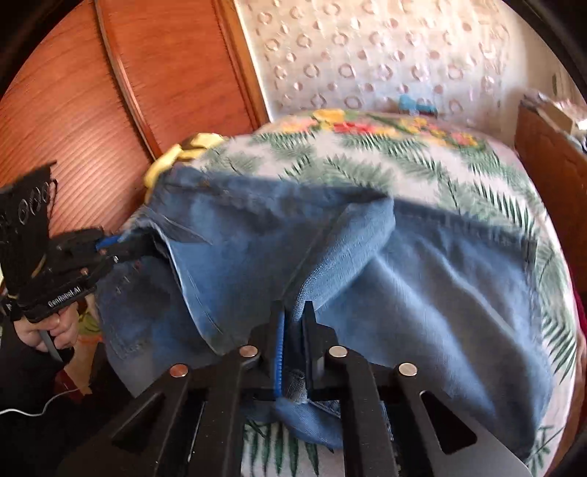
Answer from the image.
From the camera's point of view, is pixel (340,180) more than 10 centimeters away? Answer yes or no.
yes
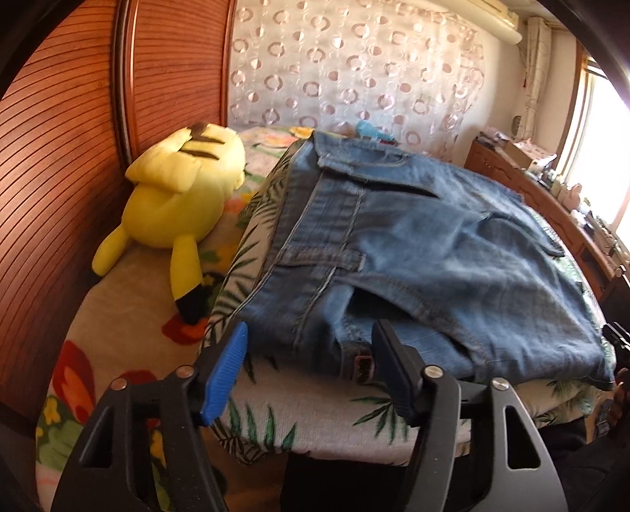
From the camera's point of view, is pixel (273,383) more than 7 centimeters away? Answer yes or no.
yes
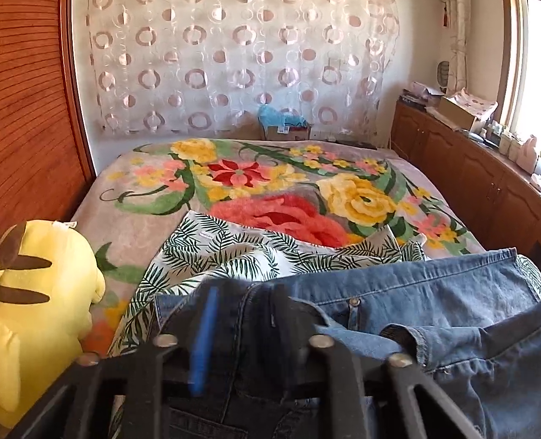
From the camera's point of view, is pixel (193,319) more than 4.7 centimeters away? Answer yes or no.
yes
